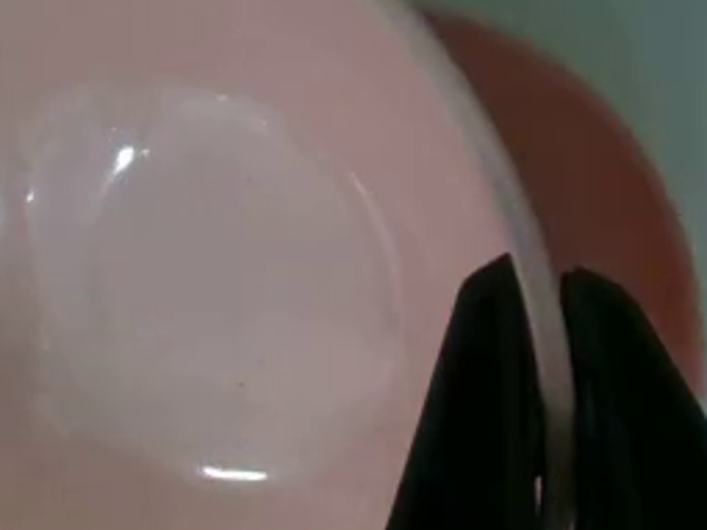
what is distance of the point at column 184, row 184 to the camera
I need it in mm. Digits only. 175
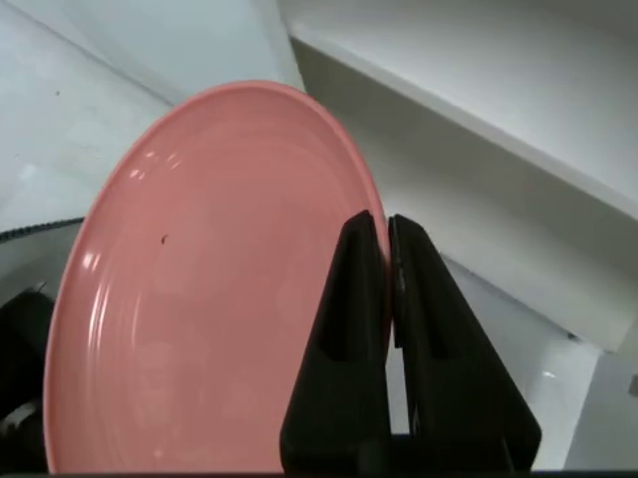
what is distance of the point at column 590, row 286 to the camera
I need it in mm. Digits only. 465
